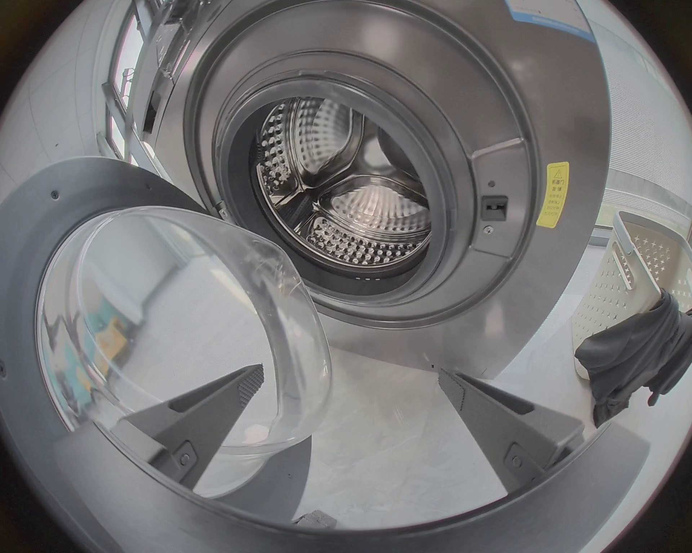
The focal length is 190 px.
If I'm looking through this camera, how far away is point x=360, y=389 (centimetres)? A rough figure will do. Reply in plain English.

The z-distance from the camera to point x=360, y=389 is 48 centimetres.

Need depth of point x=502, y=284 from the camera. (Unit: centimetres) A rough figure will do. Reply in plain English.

Point x=502, y=284 has a depth from the camera of 16 centimetres.

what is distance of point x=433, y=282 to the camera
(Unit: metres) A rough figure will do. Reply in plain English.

From where the picture was taken, point x=433, y=282 is about 0.21 metres away.

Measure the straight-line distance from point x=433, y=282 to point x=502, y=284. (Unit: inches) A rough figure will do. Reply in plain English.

The direct distance between point x=433, y=282 and point x=502, y=284 works out to 3 inches.

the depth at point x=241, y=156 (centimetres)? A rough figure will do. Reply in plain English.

The camera sees point x=241, y=156 at a depth of 20 centimetres.

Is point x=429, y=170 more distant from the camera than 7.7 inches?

no

